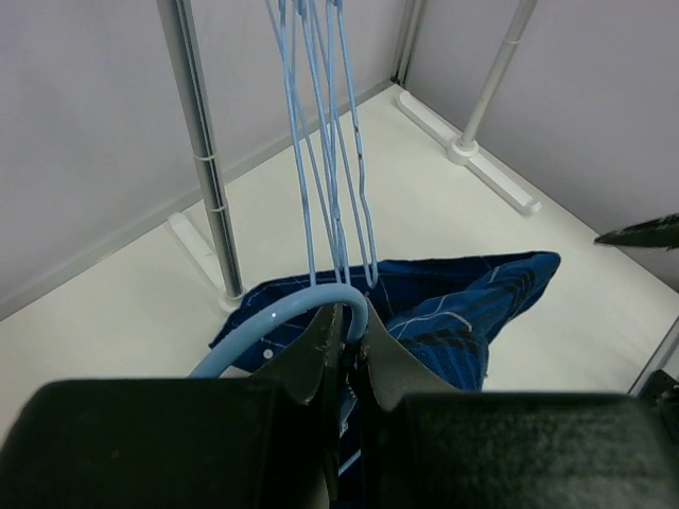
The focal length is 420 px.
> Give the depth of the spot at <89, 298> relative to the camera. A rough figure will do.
About 62 cm
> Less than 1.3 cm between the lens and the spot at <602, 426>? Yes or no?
No
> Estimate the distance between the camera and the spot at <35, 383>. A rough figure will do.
About 56 cm
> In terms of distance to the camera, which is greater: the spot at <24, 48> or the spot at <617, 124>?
The spot at <617, 124>
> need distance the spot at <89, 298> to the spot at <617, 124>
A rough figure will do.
About 88 cm
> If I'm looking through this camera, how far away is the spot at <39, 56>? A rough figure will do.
About 44 cm
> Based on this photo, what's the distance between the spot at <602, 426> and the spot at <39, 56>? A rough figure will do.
About 58 cm
